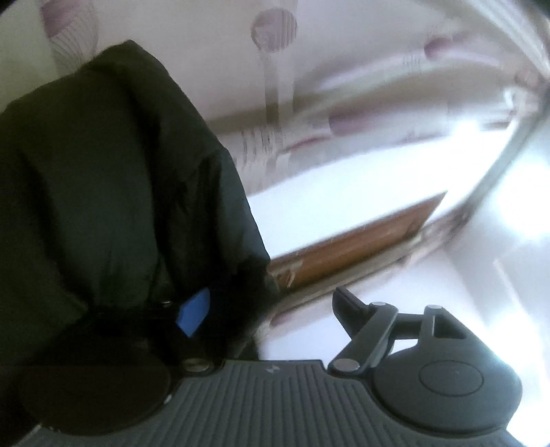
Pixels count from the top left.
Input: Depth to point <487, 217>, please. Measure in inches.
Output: 53.0 inches.
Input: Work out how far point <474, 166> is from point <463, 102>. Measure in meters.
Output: 0.810 meters.
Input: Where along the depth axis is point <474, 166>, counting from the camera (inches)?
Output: 42.0 inches.
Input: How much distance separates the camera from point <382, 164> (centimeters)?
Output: 75.0 centimeters.
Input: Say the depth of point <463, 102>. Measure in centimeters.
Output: 51.2 centimeters.
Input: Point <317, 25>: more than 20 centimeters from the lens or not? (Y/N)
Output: Y.
